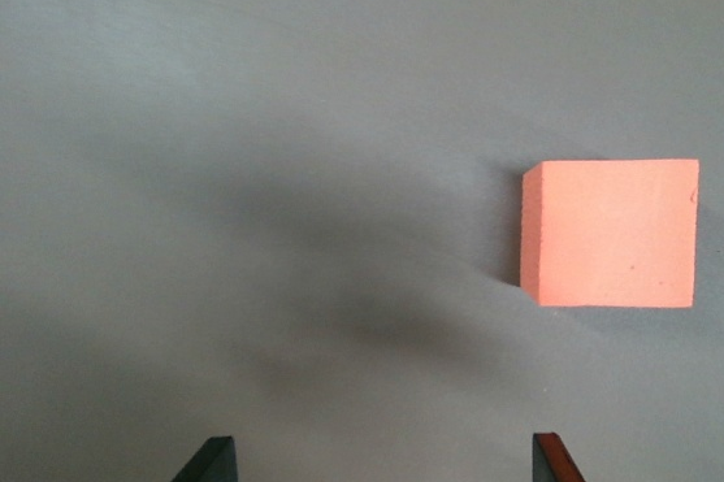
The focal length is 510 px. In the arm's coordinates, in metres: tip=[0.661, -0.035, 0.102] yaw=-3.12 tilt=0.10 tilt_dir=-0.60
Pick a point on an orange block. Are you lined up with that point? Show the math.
Orange block: at (611, 233)
Where the gripper would land: (412, 357)
Gap right in the image ≈ 0.086 m
Gap up in the image ≈ 0.066 m
Image right, in the arm's axes = (cos(yaw), sin(yaw)) = (cos(-3.12), sin(-3.12)) = (-1.000, -0.022)
Image up, in the arm's axes = (-sin(yaw), cos(yaw)) = (0.022, -1.000)
Move = gap right × image right + gap up × image up = 0.086 × (-1.000, -0.022) + 0.066 × (0.022, -1.000) = (-0.085, -0.068) m
Goal = tip + move = (0.661, -0.035) + (-0.085, -0.068) = (0.576, -0.103) m
Distance to move = √((-0.085)² + (-0.068)²) = 0.109 m
Lined up (within 0.02 m)? 0.109 ≥ 0.02, so no
